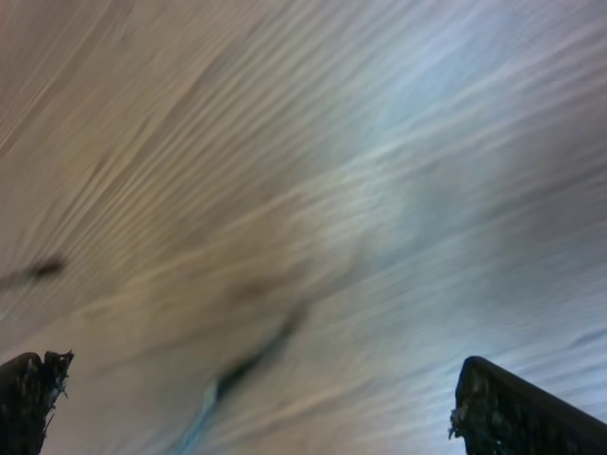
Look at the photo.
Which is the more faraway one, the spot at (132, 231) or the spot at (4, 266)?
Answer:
the spot at (4, 266)
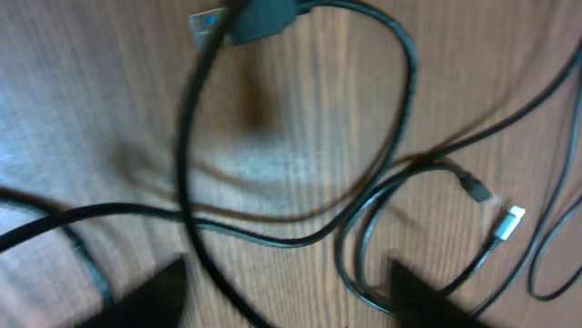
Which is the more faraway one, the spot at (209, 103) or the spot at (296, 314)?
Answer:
the spot at (296, 314)
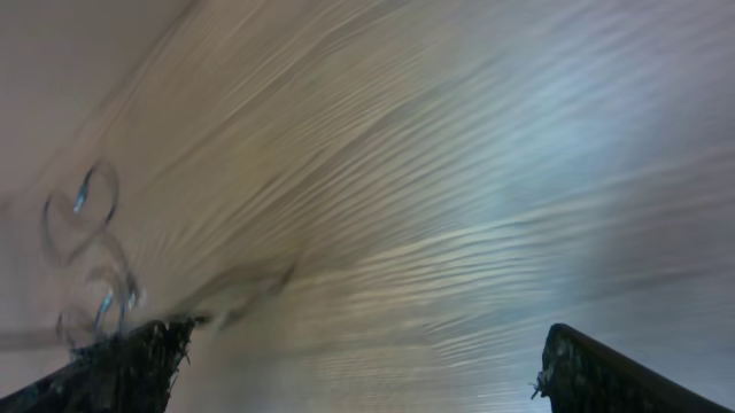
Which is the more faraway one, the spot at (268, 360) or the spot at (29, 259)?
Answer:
the spot at (29, 259)
